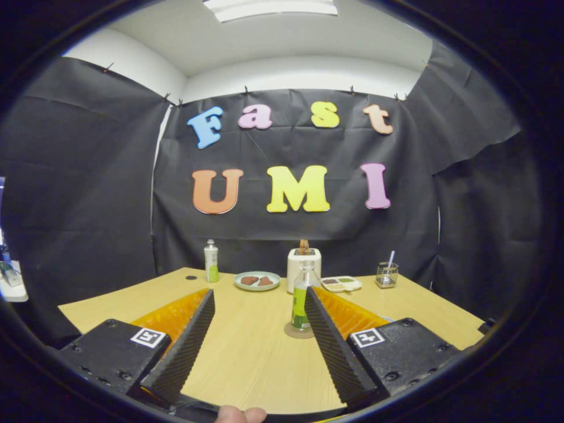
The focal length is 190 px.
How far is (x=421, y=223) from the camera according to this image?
35.96 inches

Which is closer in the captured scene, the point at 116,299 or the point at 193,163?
the point at 116,299

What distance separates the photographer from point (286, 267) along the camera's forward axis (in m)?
0.966

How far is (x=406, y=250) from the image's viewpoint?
0.914m

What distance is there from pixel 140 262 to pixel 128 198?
1.395 ft

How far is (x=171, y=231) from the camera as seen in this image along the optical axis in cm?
99.5

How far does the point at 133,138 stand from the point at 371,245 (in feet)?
5.025

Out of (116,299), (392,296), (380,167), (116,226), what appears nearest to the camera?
(116,299)

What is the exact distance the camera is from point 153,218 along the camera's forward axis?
37.76 inches

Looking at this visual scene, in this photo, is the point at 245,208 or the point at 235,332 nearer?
the point at 235,332

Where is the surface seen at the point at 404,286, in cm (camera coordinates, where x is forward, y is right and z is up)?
(60.5, 52.6, -34.9)

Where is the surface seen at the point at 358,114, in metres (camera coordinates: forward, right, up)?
(1.016, 0.521, 0.732)

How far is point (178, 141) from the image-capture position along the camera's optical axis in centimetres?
105.6

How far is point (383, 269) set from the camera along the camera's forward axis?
65.9cm

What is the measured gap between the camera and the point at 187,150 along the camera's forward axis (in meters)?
1.054

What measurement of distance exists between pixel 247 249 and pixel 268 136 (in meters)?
0.766

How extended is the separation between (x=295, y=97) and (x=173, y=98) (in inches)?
37.91
